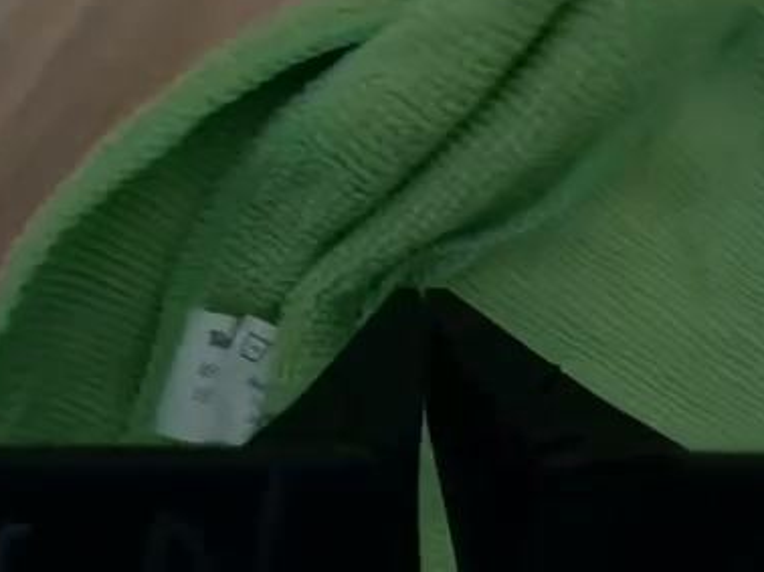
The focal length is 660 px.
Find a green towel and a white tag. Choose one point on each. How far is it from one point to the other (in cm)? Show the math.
Green towel: at (601, 126), depth ≈ 11.0 cm
White tag: at (211, 403), depth ≈ 10.9 cm
Gap across the image ≈ 8.0 cm
Depth gap = 11.0 - 10.9 = 0.1 cm
Straight-line distance = √(gap across the image² + depth gap²) = √(8.0² + 0.1²) = 8.0 cm
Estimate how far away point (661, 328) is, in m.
0.126
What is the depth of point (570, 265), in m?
0.122
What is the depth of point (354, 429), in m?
0.062
